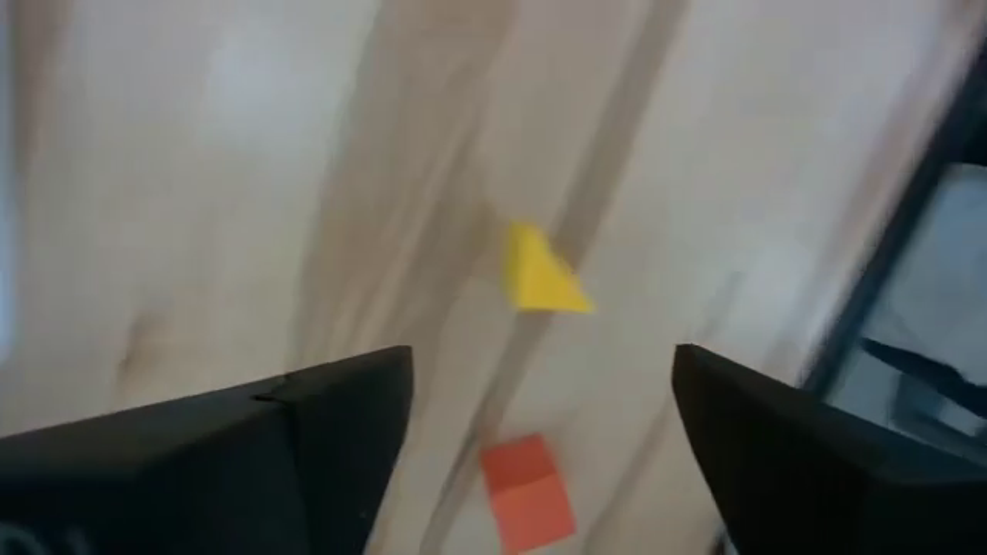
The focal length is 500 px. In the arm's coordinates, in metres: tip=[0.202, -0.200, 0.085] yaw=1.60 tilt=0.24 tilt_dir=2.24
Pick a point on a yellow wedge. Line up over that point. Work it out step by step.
Yellow wedge: pixel (542, 273)
Going straight down, the gripper lands at: (478, 280)
Offset right in the picture ≈ 0.018 m
Offset up in the picture ≈ 0.007 m
Picture right, in the arm's axes = (cos(yaw), sin(yaw)) = (cos(1.60), sin(1.60)) = (-0.029, 1.000)
Picture up, in the arm's axes = (-sin(yaw), cos(yaw)) = (-1.000, -0.029)
Move = offset right · picture right + offset up · picture up = 0.018 · (-0.029, 1.000) + 0.007 · (-1.000, -0.029) = (-0.008, 0.018) m
Goal = tip + move = (0.202, -0.200) + (-0.008, 0.018) = (0.194, -0.182) m
Distance to move = √((-0.008)² + 0.018²) = 0.01970 m
Lined up already (within 0.02 m)? 0.01970 < 0.02, so yes
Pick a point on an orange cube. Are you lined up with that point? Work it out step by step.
Orange cube: pixel (525, 492)
Going straight down, the gripper lands at: (478, 280)
Offset right in the picture ≈ 0.014 m
Offset up in the picture ≈ -0.080 m
Picture right, in the arm's axes = (cos(yaw), sin(yaw)) = (cos(1.60), sin(1.60)) = (-0.029, 1.000)
Picture up, in the arm's axes = (-sin(yaw), cos(yaw)) = (-1.000, -0.029)
Move = offset right · picture right + offset up · picture up = 0.014 · (-0.029, 1.000) + (-0.080) · (-1.000, -0.029) = (0.080, 0.016) m
Goal = tip + move = (0.202, -0.200) + (0.080, 0.016) = (0.282, -0.184) m
Distance to move = √(0.080² + 0.016²) = 0.082 m
Lined up (within 0.02 m)? 0.082 ≥ 0.02, so no
